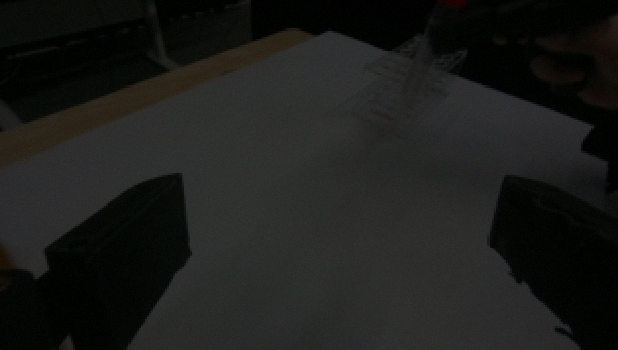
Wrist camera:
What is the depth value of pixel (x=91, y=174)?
about 12.3 inches
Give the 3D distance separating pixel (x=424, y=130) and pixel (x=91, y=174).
about 15.4 inches
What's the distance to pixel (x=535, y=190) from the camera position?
about 3.0 inches
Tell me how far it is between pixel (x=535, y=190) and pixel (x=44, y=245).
about 12.8 inches
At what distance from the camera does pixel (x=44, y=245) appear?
about 9.9 inches
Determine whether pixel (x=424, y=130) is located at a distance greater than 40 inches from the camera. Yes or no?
no
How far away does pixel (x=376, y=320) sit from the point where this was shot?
about 9.2 inches
